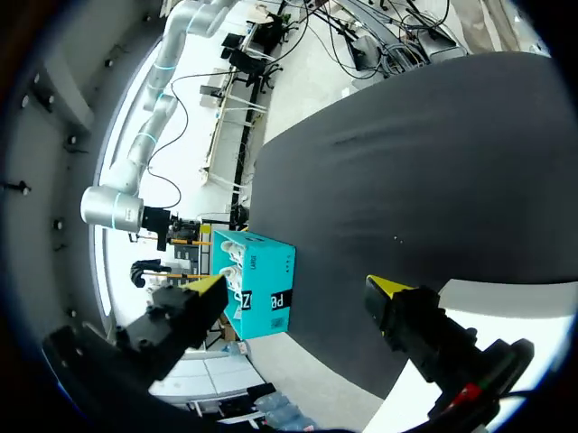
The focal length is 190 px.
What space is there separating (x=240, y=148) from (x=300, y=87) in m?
1.738

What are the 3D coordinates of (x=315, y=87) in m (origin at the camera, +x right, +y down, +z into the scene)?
(0.251, -1.403, 1.810)

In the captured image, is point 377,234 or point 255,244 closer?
point 377,234

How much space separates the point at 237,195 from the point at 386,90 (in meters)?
3.255

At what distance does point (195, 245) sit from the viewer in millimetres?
2568

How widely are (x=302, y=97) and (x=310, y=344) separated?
2.362m

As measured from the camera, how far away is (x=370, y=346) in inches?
11.50

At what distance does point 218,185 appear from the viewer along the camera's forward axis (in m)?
3.124

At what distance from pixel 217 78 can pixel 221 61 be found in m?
0.540

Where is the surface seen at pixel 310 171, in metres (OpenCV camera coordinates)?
(0.047, -0.113, 0.522)

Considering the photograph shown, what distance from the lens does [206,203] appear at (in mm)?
3000

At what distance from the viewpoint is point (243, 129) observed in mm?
3376

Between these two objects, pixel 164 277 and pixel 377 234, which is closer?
pixel 377 234

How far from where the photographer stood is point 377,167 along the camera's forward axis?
346 millimetres

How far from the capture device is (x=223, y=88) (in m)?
2.775

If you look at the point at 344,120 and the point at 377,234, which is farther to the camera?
the point at 344,120

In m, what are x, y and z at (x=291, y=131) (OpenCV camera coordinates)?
(-0.008, -0.289, 0.637)

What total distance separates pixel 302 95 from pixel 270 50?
9.348 ft

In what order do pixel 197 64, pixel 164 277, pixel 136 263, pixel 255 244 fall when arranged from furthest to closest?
1. pixel 197 64
2. pixel 164 277
3. pixel 136 263
4. pixel 255 244

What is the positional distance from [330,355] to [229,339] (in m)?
3.186

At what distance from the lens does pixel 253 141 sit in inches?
123.23

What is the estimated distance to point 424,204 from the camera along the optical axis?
259 mm

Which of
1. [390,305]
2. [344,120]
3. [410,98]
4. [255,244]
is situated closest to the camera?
[390,305]
